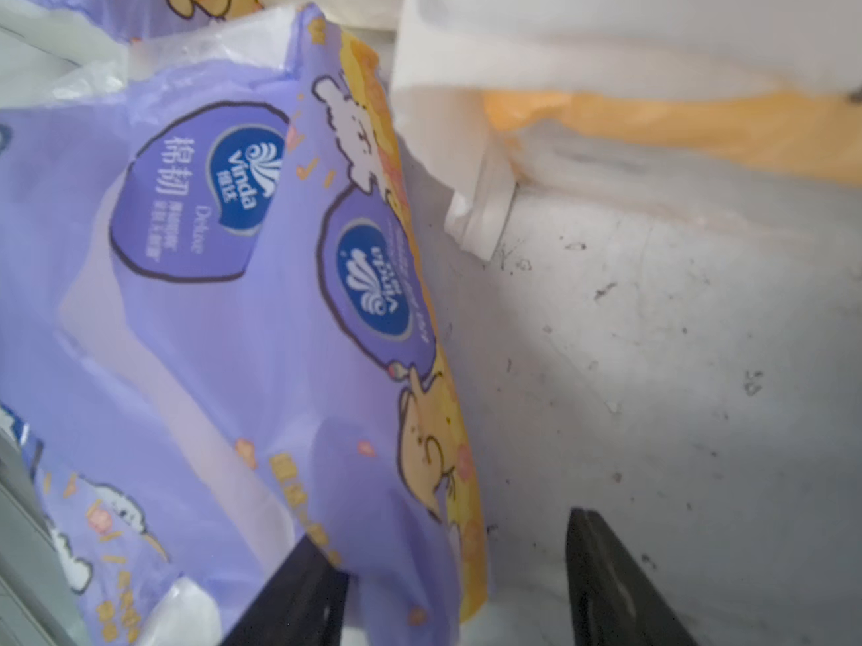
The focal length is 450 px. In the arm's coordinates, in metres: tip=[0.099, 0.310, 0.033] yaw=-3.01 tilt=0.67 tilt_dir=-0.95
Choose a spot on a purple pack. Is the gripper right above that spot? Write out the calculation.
Purple pack: at (225, 332)
Going straight down, the gripper lands at: (465, 535)
Error right in the picture ≈ -0.032 m
Error up in the picture ≈ 0.040 m
Picture right, in the arm's axes = (cos(yaw), sin(yaw)) = (cos(-3.01), sin(-3.01)) = (-0.991, -0.131)
Picture up, in the arm's axes = (-sin(yaw), cos(yaw)) = (0.131, -0.991)
Move = error right × picture right + error up × picture up = -0.032 × (-0.991, -0.131) + 0.040 × (0.131, -0.991) = (0.037, -0.035) m
New position = tip + move = (0.099, 0.310) + (0.037, -0.035) = (0.136, 0.275) m
Distance to move = √(0.037² + (-0.035)²) = 0.051 m
Lined up (within 0.02 m)? 0.051 ≥ 0.02, so no
